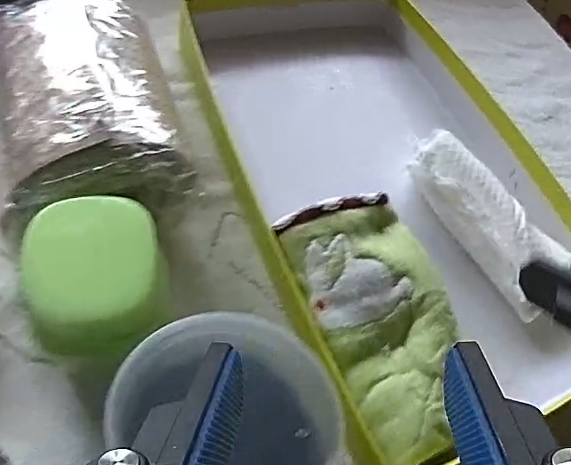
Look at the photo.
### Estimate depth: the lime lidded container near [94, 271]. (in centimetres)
17.1 cm.

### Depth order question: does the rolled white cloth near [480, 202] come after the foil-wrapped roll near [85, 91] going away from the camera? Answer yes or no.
Yes.

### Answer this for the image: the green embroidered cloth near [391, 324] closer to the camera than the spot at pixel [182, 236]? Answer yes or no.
Yes.

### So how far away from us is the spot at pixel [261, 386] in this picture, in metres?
0.159 m.

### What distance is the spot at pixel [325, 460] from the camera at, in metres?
0.149 m.

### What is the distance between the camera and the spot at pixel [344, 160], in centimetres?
28.7 cm.

